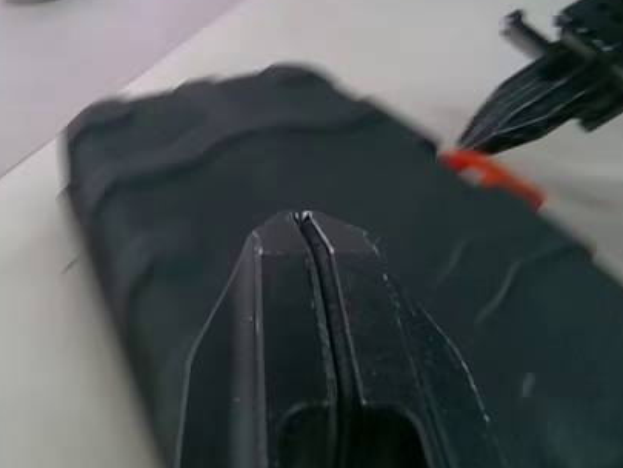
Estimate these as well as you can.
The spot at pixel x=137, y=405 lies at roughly 200 millimeters from the camera.
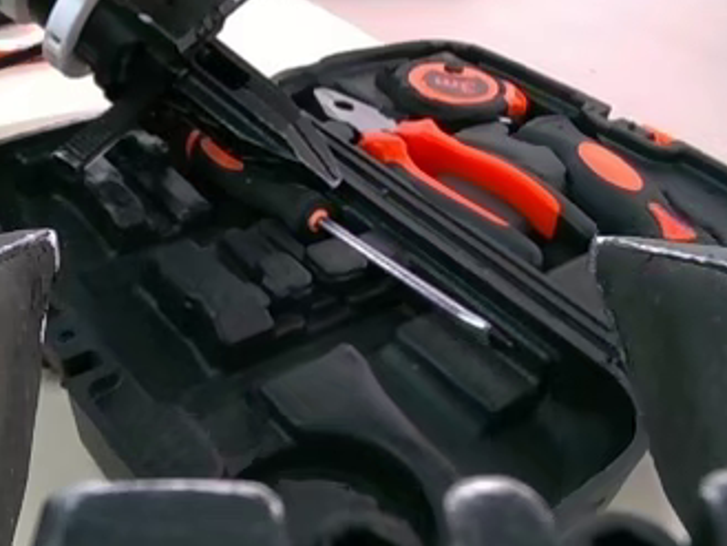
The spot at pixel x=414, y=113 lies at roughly 401 millimeters from the camera.
